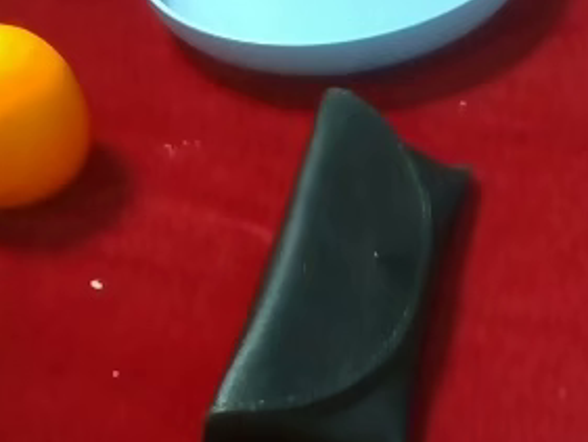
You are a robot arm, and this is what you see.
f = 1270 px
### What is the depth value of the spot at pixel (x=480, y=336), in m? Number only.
0.488

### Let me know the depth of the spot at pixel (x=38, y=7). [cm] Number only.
69.1

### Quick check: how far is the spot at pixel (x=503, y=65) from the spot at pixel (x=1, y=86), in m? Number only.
0.227

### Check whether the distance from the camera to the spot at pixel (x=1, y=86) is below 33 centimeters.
nope

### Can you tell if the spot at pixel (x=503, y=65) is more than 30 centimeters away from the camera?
yep

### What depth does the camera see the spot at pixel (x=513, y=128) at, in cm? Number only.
56.9

